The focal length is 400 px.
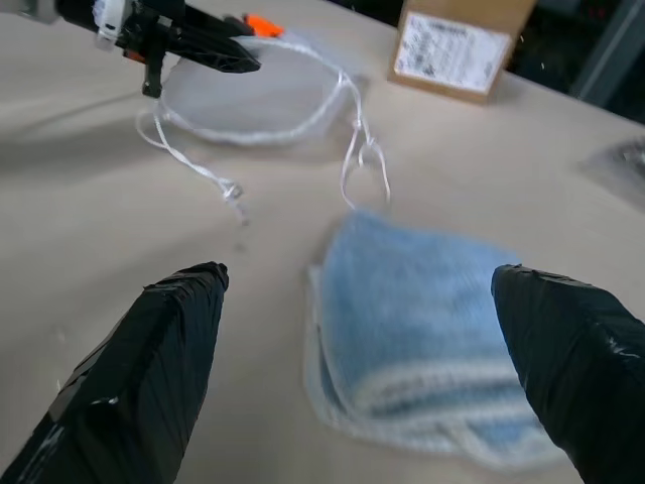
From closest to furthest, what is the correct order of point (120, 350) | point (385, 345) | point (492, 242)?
point (120, 350) < point (385, 345) < point (492, 242)

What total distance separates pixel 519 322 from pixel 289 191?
0.233 metres

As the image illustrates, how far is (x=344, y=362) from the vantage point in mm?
197

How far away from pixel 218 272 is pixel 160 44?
9.20 inches

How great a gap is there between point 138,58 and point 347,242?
19.0cm

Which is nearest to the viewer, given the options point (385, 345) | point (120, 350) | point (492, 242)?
point (120, 350)

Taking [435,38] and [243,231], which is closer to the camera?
[243,231]

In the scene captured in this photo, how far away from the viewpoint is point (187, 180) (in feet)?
0.972

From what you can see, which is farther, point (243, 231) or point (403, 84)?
point (403, 84)

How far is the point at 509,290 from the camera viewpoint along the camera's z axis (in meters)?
0.093

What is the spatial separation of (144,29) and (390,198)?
208mm

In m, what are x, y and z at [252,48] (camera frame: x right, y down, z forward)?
(-0.050, -0.149, 0.305)

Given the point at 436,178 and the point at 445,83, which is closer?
the point at 436,178

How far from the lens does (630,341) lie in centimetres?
6.0

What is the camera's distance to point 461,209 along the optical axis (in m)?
0.321

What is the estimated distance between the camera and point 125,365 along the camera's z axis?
5.8cm

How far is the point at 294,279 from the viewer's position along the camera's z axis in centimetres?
23.8

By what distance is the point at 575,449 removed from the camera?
0.224 feet

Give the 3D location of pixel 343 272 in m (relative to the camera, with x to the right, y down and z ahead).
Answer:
(0.015, 0.018, 0.237)

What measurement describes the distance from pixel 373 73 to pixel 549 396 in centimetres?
53.6

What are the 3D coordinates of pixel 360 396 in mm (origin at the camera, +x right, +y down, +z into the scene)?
(20, 73, 187)

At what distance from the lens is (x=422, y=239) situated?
26.2cm

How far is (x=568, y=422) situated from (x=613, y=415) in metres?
0.010
